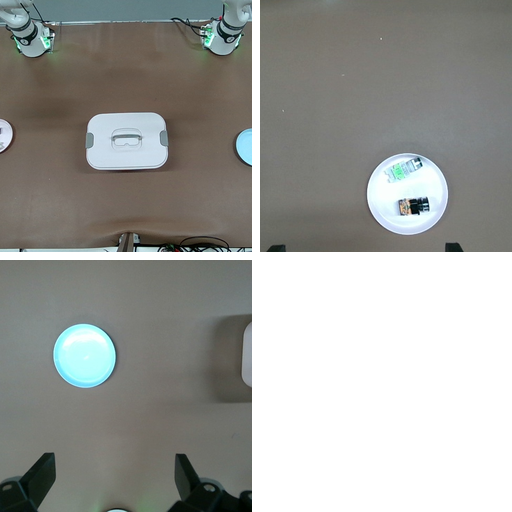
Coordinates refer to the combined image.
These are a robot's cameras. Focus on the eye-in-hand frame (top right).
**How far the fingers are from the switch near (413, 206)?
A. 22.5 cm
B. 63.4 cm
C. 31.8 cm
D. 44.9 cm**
D

